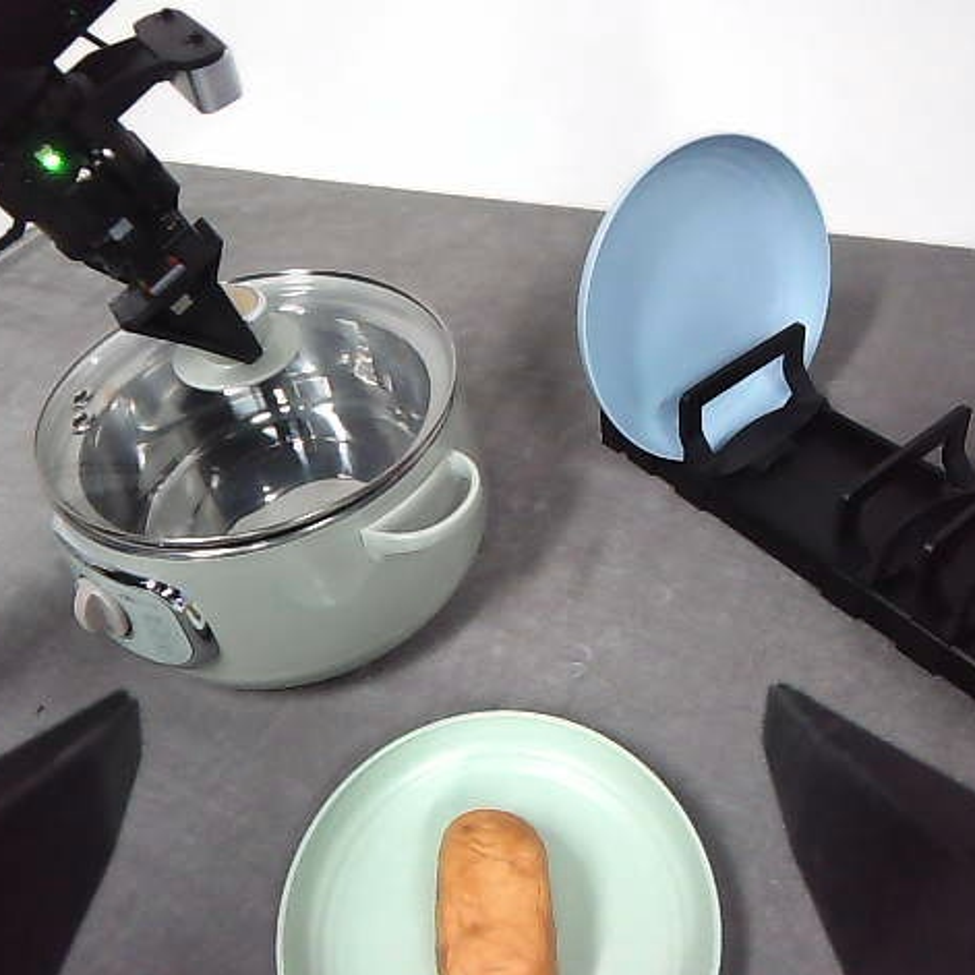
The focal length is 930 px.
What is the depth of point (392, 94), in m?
0.918
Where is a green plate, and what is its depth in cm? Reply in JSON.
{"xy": [642, 831], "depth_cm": 45.7}
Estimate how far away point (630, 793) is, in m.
0.466
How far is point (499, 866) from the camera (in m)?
0.412
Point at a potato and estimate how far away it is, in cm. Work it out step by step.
Pixel: (491, 901)
Opposite edges: (437, 901), (551, 901)
Size in pixels = 551 - 437 = 114 px
True size ≈ 4.9 cm
Distance = focal length * true size / size in pixels = 930 * 4.9 / 114 = 40.0 cm
